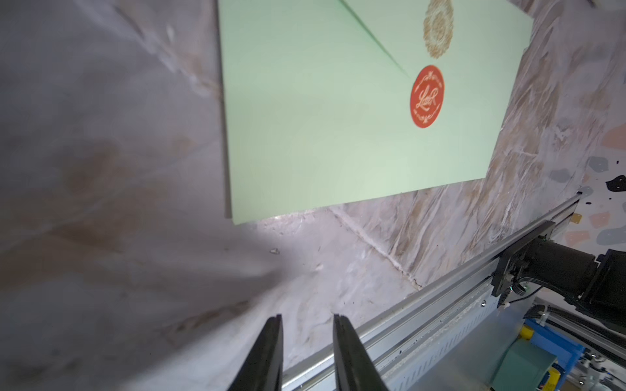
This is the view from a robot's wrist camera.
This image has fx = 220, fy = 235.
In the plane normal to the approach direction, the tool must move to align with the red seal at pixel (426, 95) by 6.7 cm right and 8.2 cm up.
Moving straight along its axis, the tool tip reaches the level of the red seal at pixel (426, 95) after 7.6 cm.
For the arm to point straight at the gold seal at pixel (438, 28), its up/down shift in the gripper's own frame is 11.2 cm up.
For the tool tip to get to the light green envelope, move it 0.5 cm right, 7.5 cm up and 3.8 cm forward.
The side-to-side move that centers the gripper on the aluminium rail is 14.1 cm right.
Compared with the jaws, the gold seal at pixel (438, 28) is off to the right.
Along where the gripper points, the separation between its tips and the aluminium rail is 10.1 cm.
